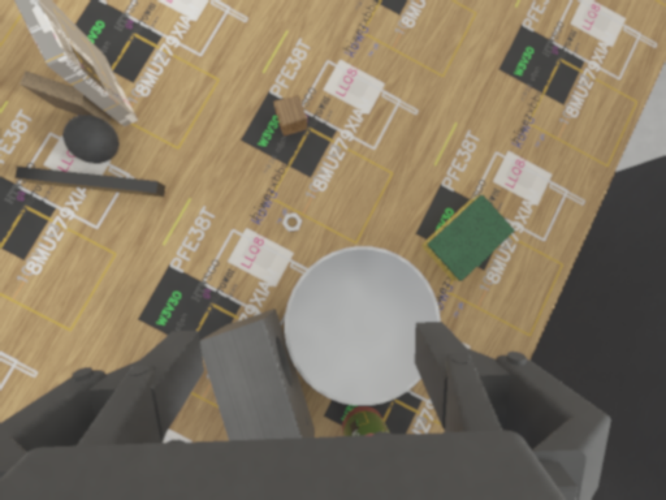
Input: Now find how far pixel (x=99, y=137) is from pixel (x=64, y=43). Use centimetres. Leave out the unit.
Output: 8.7
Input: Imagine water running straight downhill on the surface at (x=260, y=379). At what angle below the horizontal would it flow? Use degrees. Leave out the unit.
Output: 0
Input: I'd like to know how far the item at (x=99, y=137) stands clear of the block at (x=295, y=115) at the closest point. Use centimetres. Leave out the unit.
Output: 17.7
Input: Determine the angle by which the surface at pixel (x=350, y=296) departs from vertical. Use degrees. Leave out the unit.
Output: 89
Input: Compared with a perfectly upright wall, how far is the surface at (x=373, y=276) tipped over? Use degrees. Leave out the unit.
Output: 53
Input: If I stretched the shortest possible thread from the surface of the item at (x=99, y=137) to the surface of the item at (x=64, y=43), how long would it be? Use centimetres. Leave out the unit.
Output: 0.8
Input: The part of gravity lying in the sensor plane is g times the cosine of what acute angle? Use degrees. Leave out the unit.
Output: 85
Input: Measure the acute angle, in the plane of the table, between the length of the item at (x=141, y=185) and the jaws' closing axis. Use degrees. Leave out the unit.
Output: 8
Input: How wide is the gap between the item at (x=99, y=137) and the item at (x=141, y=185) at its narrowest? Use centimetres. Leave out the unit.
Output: 1.1
